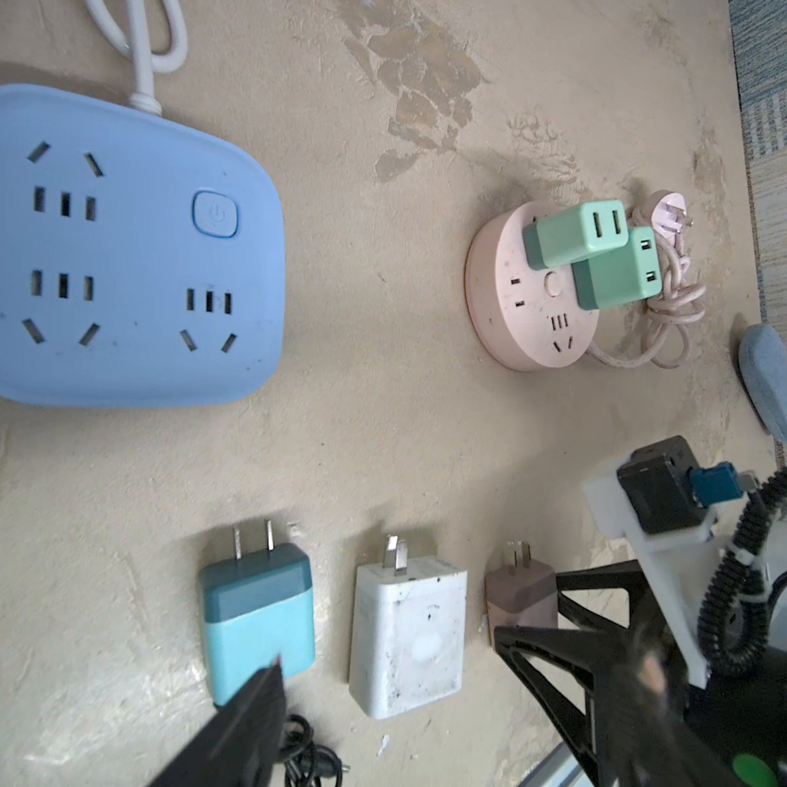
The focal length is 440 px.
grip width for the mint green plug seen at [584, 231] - 1 in
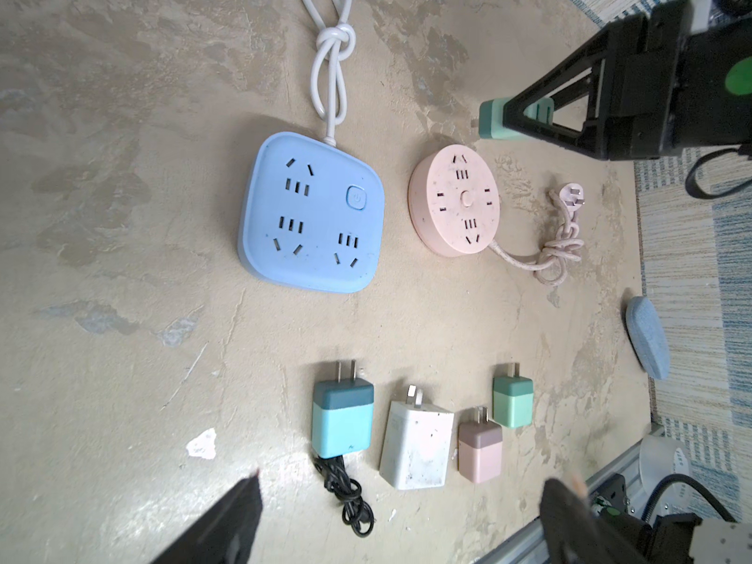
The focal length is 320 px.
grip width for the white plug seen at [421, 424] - 2 in
